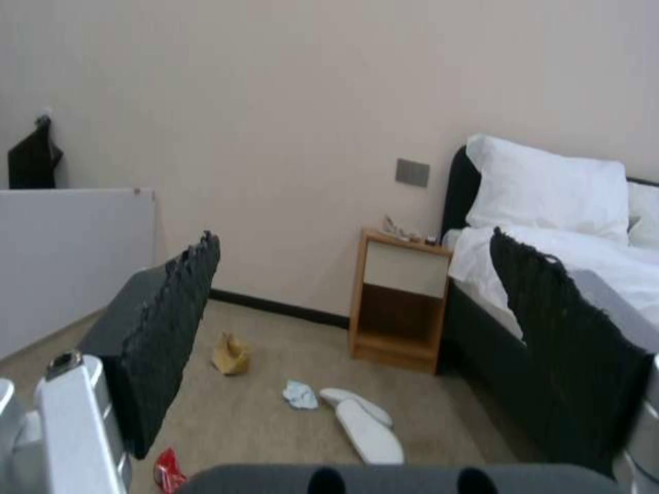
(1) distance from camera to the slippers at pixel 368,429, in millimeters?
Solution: 1008
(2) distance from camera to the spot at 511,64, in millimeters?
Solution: 1644
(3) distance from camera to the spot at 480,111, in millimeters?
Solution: 1688
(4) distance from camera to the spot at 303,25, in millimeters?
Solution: 1645
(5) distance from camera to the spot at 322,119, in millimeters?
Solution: 1709
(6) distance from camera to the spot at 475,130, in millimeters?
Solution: 1703
